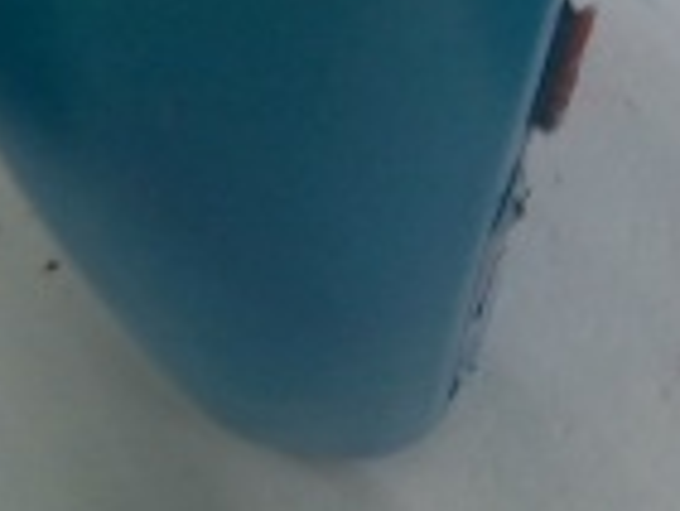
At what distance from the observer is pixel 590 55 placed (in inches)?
7.48

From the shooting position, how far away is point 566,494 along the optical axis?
0.551 ft

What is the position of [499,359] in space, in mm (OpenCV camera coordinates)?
(25, 16, 174)

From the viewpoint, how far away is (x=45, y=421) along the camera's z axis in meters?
0.174

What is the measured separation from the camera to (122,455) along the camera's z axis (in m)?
0.172

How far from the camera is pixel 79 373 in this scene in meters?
0.176

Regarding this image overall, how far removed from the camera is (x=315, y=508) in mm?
168

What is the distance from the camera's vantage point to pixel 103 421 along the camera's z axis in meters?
0.173

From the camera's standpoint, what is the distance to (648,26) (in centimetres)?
19.1

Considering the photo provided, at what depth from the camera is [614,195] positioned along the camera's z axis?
182 millimetres
